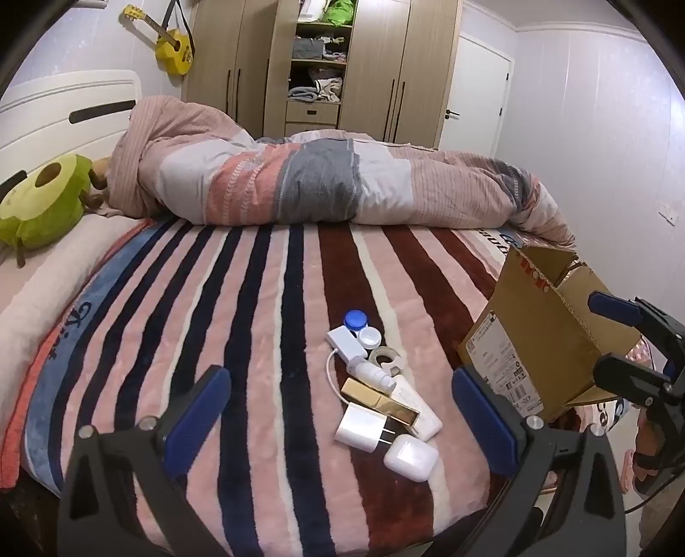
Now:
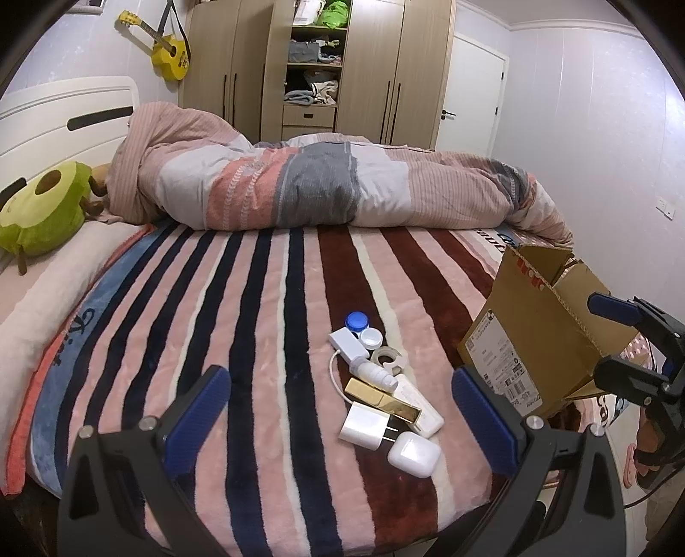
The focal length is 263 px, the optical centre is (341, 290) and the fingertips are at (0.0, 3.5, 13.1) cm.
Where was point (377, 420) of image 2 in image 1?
[373, 421]
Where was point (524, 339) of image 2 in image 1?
[526, 342]
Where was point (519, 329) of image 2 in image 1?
[521, 332]
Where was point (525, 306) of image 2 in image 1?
[528, 308]
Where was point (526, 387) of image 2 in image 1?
[527, 392]
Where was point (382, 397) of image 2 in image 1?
[379, 398]
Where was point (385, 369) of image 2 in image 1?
[384, 370]
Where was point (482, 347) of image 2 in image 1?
[483, 349]
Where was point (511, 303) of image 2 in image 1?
[514, 304]
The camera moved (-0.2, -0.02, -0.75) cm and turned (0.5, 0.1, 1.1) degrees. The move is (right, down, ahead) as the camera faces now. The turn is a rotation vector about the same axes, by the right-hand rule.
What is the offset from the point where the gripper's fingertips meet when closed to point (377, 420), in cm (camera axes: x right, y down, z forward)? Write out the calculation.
Match in image 1: (373, 421)
Lens distortion: small
Without the rotation = (373, 421) rotated by (-0.5, -0.1, -1.1) degrees = (375, 423)
Shift in y = 423 - 420 = 3 px, too small to triangulate
Estimated depth ~ 24.6 cm
Right of the camera ~ 3.7 cm
Down from the camera ~ 13.3 cm
From the fingertips = (right, down, depth) - fingertips = (3.7, 13.3, 24.6) - (0.0, 3.5, 13.1) = (3.7, 9.8, 11.5) cm
Would the fingertips close on that exact spot? no
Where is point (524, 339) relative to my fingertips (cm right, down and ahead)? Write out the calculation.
Match in image 1: (526, 342)
Lens distortion: too large to triangulate
Estimated depth ~ 21.3 cm
Right of the camera ~ 18.3 cm
Down from the camera ~ 4.9 cm
From the fingertips = (right, down, depth) - fingertips = (18.3, 4.9, 21.3) - (0.0, 3.5, 13.1) = (18.3, 1.4, 8.2) cm
Would the fingertips close on that exact spot? no
